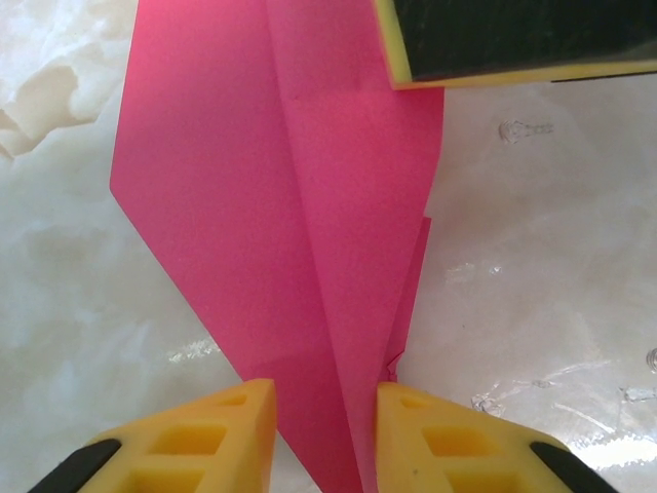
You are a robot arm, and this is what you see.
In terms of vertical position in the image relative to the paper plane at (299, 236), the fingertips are further down.
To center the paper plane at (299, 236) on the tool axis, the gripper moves 8 millimeters left and 25 millimeters up.
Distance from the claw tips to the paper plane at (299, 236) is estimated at 44 millimeters.
